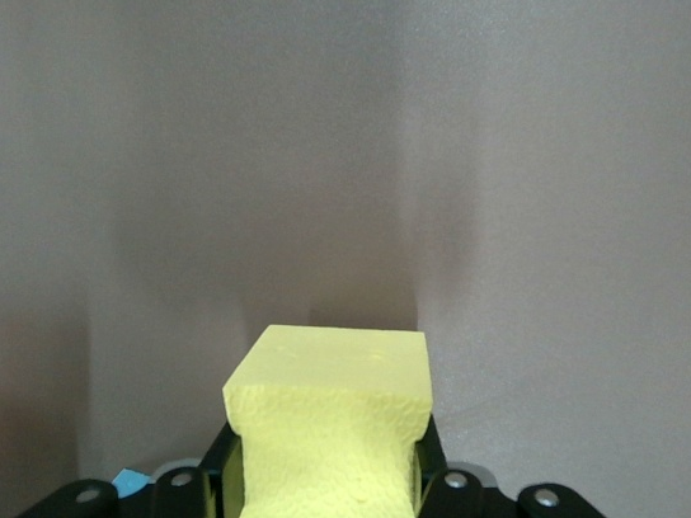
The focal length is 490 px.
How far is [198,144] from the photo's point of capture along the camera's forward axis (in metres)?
0.200

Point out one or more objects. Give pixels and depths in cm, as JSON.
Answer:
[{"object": "yellow block", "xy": [330, 448], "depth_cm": 13.4}]

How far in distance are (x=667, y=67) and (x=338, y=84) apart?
0.124 m

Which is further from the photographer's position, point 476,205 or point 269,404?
point 476,205

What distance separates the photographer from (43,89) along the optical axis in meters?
0.202

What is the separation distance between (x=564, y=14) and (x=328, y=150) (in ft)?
0.335

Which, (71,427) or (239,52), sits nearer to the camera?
(239,52)

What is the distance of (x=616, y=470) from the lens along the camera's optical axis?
7.98 inches

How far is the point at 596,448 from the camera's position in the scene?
0.202 meters

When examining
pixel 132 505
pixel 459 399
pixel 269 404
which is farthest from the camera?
pixel 459 399

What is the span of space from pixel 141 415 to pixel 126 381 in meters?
0.017

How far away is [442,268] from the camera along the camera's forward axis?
198 millimetres

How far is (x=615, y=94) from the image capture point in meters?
0.184

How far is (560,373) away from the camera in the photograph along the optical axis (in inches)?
7.85

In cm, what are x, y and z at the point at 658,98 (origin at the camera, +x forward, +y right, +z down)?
(18.3, 11.9, -6.1)

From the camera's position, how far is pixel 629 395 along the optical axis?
19.8 centimetres

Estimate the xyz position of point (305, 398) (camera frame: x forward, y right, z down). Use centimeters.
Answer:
(13.3, -1.1, 3.8)
